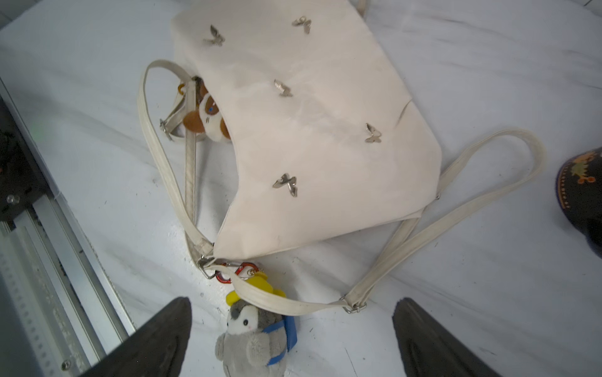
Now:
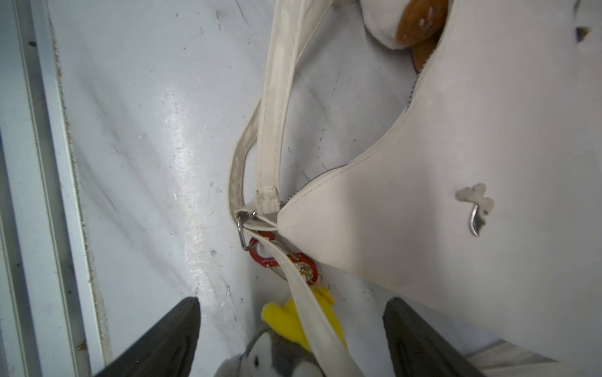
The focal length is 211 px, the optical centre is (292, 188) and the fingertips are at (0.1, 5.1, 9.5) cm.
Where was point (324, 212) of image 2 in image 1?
[235, 232]
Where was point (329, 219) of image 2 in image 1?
[239, 233]
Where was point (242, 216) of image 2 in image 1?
[200, 263]
